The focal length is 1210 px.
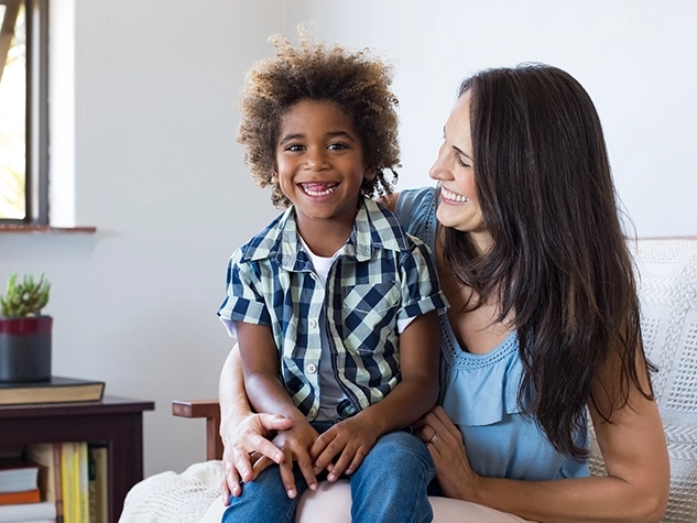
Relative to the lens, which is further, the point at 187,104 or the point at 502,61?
the point at 187,104

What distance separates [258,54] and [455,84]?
0.81 m

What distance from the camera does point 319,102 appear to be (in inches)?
69.0

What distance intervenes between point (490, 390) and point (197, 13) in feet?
6.34

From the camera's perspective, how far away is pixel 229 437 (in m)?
1.60

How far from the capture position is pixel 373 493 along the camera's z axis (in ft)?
4.48

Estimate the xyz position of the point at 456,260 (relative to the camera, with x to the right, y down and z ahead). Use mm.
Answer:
(151, -2, 1688)

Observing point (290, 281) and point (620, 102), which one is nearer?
point (290, 281)

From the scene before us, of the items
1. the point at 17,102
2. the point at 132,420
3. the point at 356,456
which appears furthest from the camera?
the point at 17,102

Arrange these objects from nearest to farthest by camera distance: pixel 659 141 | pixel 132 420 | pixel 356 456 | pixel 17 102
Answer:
pixel 356 456, pixel 659 141, pixel 132 420, pixel 17 102

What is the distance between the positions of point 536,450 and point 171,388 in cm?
171

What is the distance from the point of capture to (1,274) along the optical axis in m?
2.96

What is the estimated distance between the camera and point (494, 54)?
259 centimetres

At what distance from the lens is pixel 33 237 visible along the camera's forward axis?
299cm

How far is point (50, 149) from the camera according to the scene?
316 centimetres

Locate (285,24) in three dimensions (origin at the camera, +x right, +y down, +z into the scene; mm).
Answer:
(-176, -662, 3377)

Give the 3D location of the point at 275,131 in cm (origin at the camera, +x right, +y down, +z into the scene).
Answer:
(-11, -19, 178)

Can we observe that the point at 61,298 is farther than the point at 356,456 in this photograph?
Yes

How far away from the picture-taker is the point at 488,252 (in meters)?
1.62

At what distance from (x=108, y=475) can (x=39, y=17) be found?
4.12 feet

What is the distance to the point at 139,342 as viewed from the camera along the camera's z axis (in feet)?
10.3

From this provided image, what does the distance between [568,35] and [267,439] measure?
1.26m

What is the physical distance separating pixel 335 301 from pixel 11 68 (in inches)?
70.1
